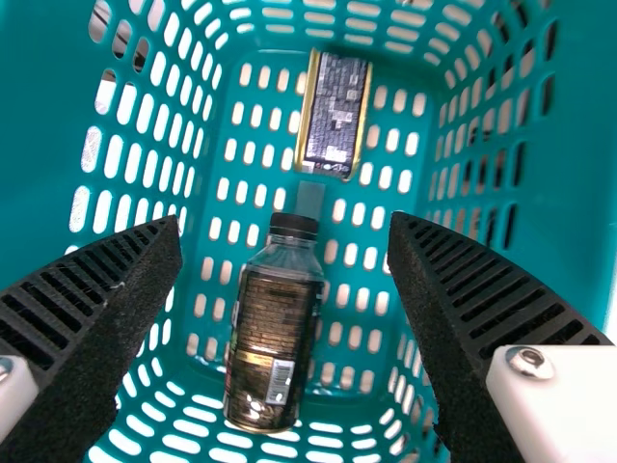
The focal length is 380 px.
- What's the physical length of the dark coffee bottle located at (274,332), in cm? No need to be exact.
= 17
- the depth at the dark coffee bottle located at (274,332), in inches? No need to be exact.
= 11
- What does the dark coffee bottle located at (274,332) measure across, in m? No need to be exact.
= 0.07
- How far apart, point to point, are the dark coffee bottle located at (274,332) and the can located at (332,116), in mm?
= 172
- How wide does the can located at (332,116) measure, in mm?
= 51
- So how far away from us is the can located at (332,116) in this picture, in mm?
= 299
